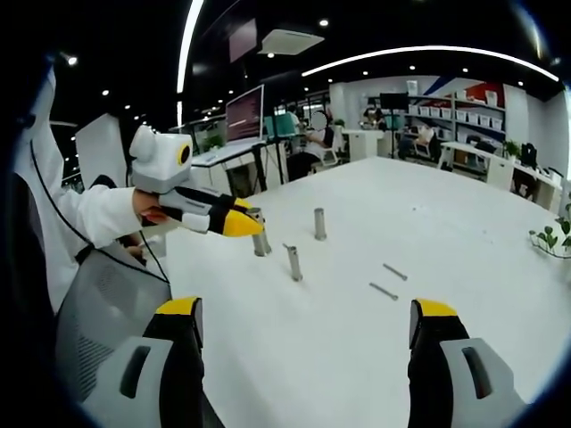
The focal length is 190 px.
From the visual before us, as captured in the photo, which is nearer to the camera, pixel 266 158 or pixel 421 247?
pixel 421 247

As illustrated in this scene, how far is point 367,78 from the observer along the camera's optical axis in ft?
14.681

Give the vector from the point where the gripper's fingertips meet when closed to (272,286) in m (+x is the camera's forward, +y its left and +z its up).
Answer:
(0.162, 0.044, -0.048)

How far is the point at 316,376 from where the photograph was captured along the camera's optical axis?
0.153 m

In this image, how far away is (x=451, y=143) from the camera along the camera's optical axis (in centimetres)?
227.9

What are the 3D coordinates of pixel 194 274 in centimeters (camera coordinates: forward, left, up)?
(32.5, 20.3, -11.1)

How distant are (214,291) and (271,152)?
6.635 feet

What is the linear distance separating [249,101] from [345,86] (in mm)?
6178

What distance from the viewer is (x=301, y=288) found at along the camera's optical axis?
279 millimetres

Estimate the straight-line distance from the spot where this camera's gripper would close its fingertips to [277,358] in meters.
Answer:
0.120

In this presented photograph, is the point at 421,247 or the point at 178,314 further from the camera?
the point at 421,247

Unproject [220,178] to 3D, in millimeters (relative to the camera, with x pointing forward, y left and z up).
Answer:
(1362, 593, 308)

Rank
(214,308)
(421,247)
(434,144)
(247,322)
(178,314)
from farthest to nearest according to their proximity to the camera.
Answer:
(434,144)
(421,247)
(214,308)
(247,322)
(178,314)

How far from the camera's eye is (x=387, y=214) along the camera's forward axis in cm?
44.4

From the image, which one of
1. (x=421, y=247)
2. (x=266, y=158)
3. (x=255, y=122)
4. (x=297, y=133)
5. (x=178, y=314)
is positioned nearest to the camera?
(x=178, y=314)

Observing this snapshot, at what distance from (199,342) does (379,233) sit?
38.4cm

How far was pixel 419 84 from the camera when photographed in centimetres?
352.7

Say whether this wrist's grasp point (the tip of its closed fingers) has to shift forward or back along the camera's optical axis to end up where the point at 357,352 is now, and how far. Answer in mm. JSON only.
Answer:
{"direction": "forward", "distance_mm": 47}

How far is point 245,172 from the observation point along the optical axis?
2.470 meters

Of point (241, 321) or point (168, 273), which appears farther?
point (168, 273)

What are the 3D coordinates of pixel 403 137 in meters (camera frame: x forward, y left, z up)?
(3.757, -2.572, 1.955)

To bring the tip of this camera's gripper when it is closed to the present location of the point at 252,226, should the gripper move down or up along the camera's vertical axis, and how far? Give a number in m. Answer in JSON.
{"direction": "up", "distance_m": 0.053}

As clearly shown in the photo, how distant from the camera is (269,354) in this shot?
0.184 metres

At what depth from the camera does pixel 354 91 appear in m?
4.992

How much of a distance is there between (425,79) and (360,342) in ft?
20.623

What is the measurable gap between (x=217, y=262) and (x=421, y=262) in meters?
0.393

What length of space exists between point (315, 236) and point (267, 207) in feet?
0.749
